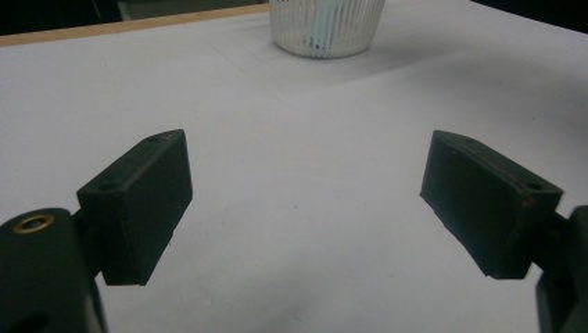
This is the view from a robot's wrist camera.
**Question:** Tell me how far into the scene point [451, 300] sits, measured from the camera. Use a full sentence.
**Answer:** The distance between the lens and point [451, 300] is 5.6 inches.

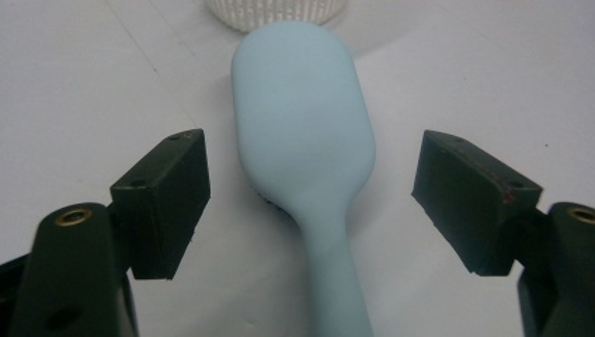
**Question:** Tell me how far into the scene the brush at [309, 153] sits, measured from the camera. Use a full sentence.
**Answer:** The distance between the lens and the brush at [309, 153] is 5.8 inches.

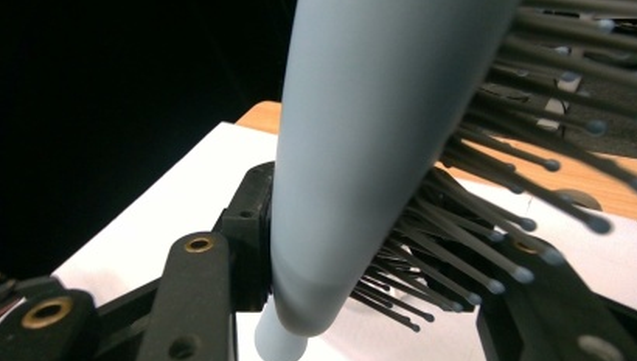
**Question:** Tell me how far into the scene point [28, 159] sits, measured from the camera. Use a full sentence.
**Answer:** The distance between the lens and point [28, 159] is 35.4 inches.

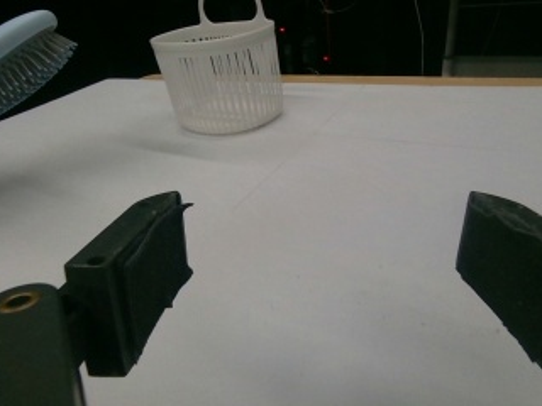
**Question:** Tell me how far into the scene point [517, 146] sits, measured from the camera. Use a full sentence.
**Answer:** The distance between the lens and point [517, 146] is 10.7 inches.

